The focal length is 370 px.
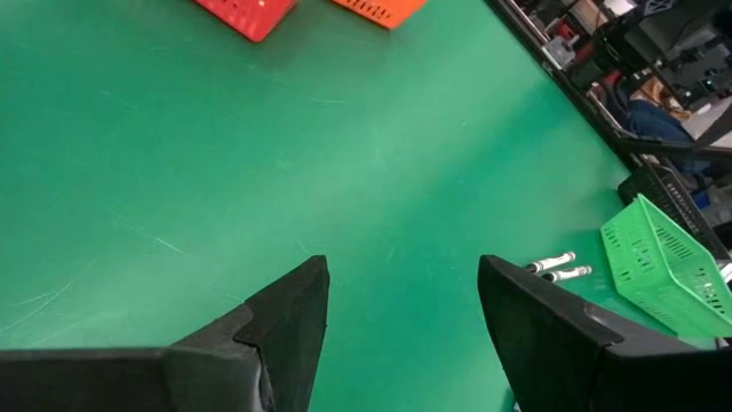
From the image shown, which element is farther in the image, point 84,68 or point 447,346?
point 447,346

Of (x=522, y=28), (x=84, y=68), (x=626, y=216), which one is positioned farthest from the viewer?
(x=522, y=28)

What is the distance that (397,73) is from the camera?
34.2 cm

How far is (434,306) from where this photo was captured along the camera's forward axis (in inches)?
8.85

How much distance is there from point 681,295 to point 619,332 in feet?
1.26

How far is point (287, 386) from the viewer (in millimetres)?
72

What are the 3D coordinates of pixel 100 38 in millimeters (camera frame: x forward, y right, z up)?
(181, -133, 84)

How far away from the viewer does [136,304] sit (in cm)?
13.5

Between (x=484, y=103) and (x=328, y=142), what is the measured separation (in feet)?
0.85

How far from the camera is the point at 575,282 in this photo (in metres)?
0.34

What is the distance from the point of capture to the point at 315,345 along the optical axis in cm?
9.0

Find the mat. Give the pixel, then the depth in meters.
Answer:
(399, 285), 0.216 meters

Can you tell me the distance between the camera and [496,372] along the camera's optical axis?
228 millimetres

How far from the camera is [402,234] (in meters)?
0.24

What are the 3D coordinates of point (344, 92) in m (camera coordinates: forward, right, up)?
(0.280, -0.018, 0.088)

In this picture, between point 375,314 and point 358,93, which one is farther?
point 358,93

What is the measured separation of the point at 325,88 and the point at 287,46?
41mm

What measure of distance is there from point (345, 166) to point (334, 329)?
0.346ft
